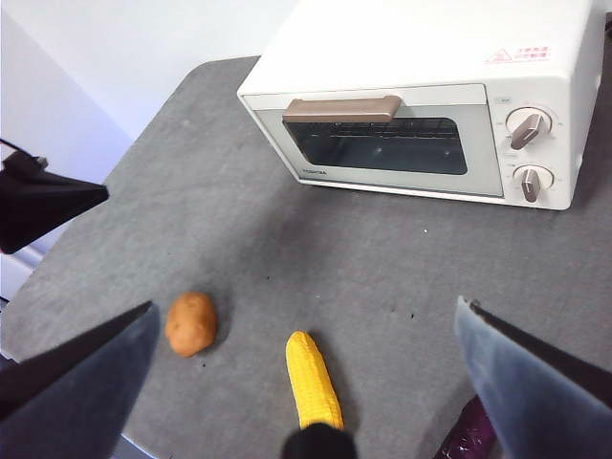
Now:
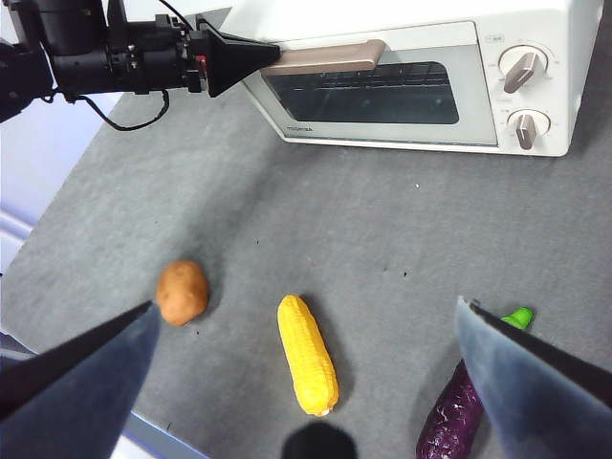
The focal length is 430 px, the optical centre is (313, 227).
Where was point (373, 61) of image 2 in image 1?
[389, 114]
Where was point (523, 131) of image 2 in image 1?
[528, 185]
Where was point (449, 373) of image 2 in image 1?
[455, 416]
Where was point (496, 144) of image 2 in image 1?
[502, 196]
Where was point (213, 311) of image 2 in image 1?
[221, 344]
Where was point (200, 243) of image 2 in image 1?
[211, 276]
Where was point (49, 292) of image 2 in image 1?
[57, 318]
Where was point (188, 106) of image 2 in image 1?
[207, 145]
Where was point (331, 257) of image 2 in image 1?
[340, 296]
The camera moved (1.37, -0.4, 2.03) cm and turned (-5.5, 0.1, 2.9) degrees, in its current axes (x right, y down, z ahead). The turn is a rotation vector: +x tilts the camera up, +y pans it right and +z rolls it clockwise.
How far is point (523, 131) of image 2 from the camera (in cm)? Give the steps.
Same point in image 1: (528, 185)
Lens distortion: small
With the camera's turn undone = (528, 185) rotated by (5.5, -0.1, -2.9) degrees = (527, 132)
Parallax in x = 527 − 523 = 4 px, too small to triangulate
Estimated depth ≈ 39.5 cm
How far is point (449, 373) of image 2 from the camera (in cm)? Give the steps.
Same point in image 1: (455, 416)
Lens distortion: small
With the camera's turn undone = (455, 416) rotated by (5.5, -0.1, -2.9) degrees = (457, 362)
Parallax in y = 362 − 373 = -11 px
Pixels from centre = 362 − 227 = 135 px
Depth = (focal length × move down − pixels from centre × move ahead) ÷ parallax = (430 × (-0.4) − 135 × 2.03) ÷ (-11) = (-172 − 274.05) ÷ (-11) = -446.05 ÷ (-11) = 40.6 cm
